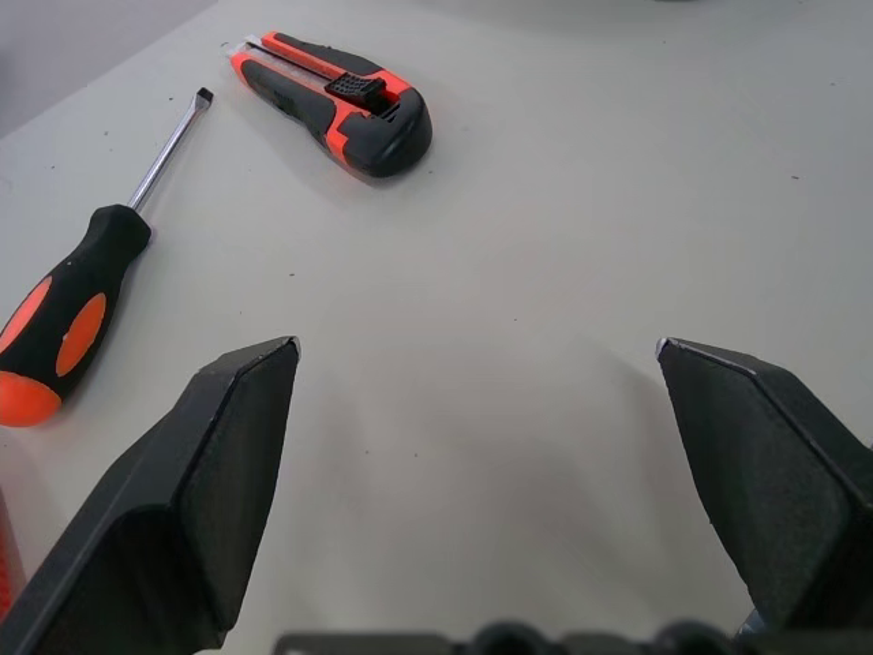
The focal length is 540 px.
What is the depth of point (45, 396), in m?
0.160
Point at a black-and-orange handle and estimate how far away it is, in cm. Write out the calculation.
Pixel: (52, 335)
Endpoints: (32, 292), (101, 340)
Apparent size = √((101 − 32)² + (340 − 292)²) = 84 px
Physical size ≈ 2.5 cm
Depth = focal length × physical size / apparent size = 540 × 2.5 / 84 = 16.1 cm
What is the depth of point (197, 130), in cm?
22.8
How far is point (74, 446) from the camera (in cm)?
15.3
